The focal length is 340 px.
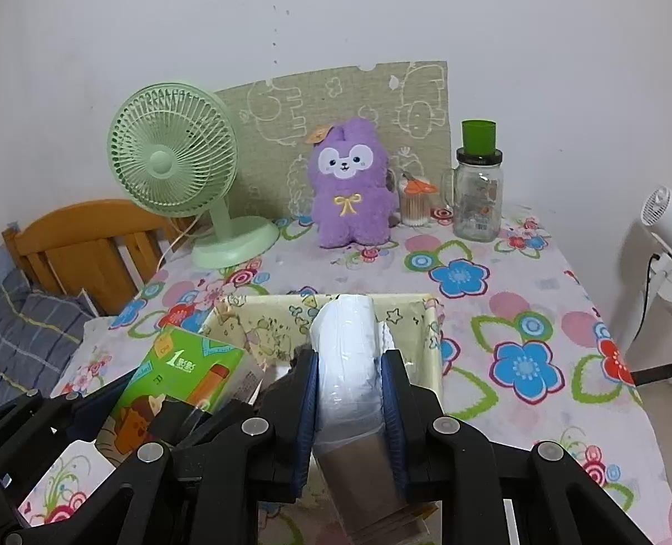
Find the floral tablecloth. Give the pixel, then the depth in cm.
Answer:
[519, 316], 36.4 cm

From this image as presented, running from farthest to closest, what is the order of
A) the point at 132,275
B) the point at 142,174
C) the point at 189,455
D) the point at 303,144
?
1. the point at 132,275
2. the point at 303,144
3. the point at 142,174
4. the point at 189,455

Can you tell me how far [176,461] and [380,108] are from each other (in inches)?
24.01

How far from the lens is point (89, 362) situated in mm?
397

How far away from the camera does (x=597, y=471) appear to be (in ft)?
0.61

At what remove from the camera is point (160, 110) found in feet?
1.28

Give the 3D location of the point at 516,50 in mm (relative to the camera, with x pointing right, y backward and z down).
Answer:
(314, -450, -396)

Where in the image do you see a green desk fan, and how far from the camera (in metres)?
(173, 172), 0.435 metres

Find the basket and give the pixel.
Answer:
(263, 322)

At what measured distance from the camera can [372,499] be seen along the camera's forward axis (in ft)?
0.27

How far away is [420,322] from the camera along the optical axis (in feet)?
0.94

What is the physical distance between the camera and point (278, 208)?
0.70 meters

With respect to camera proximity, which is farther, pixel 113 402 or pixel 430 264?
pixel 430 264

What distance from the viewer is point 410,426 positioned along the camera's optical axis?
77mm

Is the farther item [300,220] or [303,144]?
[300,220]

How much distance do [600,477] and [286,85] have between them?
2.330 ft

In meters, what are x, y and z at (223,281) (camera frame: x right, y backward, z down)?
(-0.181, -0.531, 0.015)

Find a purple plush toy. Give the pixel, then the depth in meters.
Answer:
(349,188), 0.529 meters

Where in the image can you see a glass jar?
[480,194]

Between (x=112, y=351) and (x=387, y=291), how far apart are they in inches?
16.13

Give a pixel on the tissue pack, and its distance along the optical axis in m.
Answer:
(179, 383), 0.121 m

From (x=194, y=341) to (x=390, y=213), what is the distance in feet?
1.50

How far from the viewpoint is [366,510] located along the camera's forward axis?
82 mm
